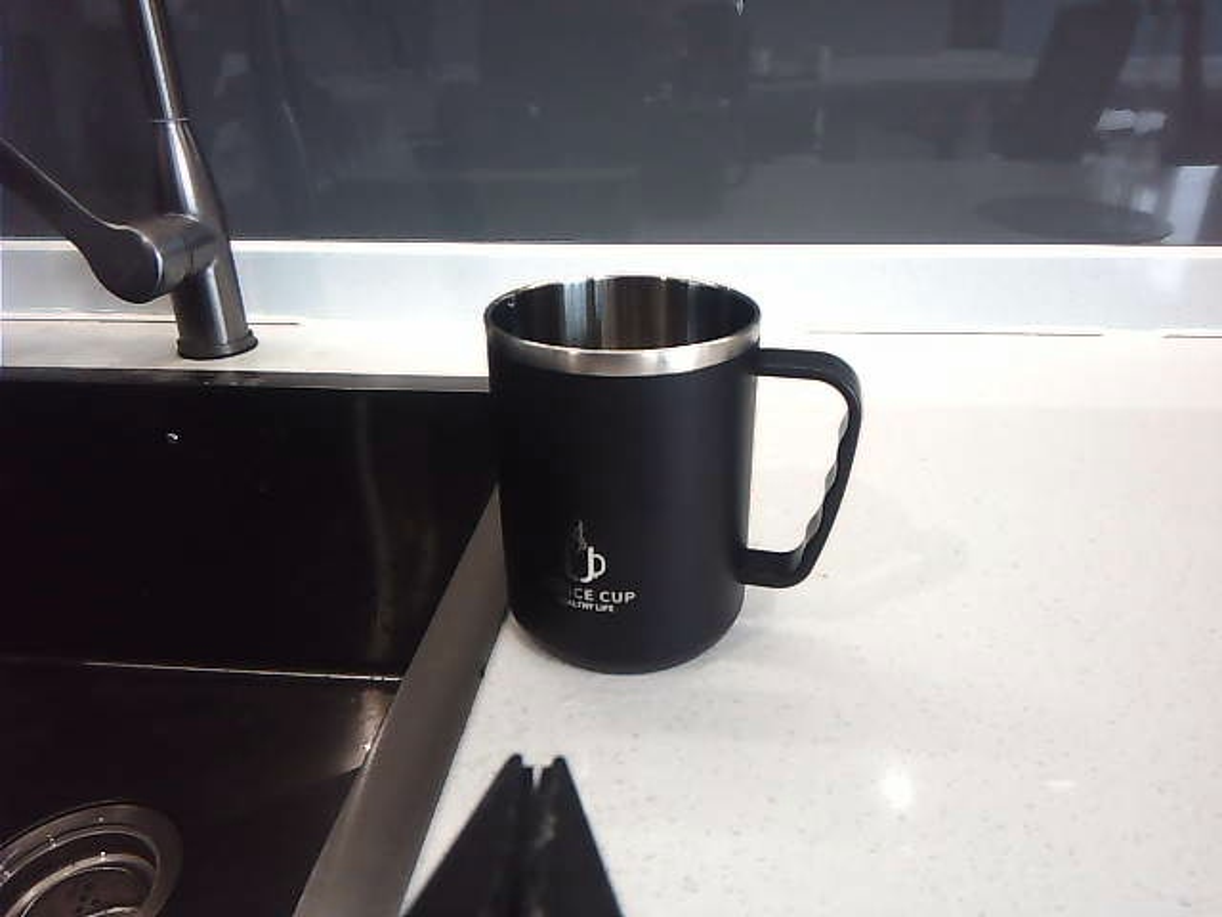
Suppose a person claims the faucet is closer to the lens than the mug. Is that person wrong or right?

wrong

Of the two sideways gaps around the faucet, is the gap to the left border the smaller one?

yes

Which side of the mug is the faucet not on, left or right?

right

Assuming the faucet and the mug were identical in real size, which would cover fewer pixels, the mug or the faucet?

the faucet

